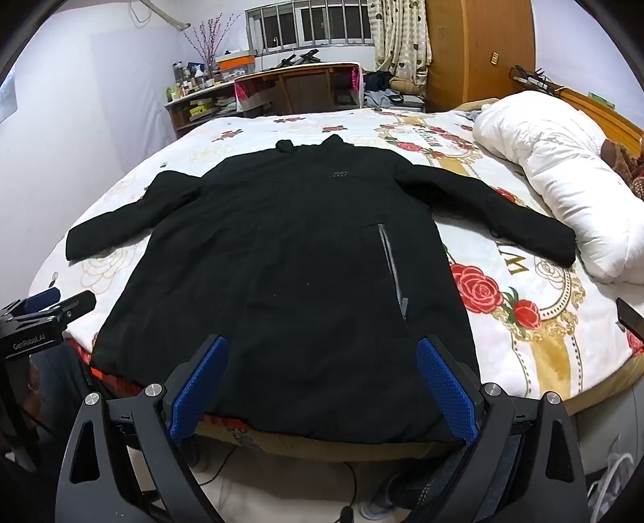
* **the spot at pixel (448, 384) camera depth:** 8 cm.
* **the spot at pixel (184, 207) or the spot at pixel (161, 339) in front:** The spot at pixel (161, 339).
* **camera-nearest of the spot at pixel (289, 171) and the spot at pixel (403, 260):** The spot at pixel (403, 260).
